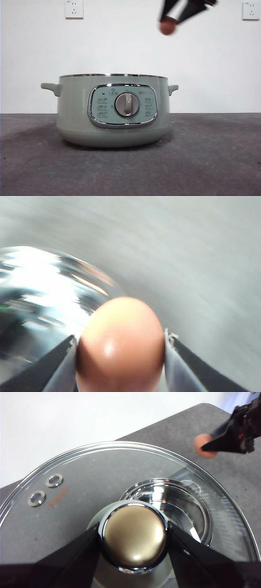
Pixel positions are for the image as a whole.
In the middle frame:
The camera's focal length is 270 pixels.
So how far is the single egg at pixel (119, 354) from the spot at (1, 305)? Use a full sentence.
The actual distance between the single egg at pixel (119, 354) and the spot at (1, 305) is close to 29.6 centimetres.
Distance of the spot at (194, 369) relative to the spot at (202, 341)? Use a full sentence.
Measured in 3D, the distance from the spot at (202, 341) to the spot at (194, 369) is 31.3 centimetres.
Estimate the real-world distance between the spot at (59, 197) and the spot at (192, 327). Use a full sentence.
The straight-line distance between the spot at (59, 197) and the spot at (192, 327) is 35.8 centimetres.
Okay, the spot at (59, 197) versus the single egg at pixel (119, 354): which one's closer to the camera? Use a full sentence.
Between the spot at (59, 197) and the single egg at pixel (119, 354), the one more in the foreground is the single egg at pixel (119, 354).
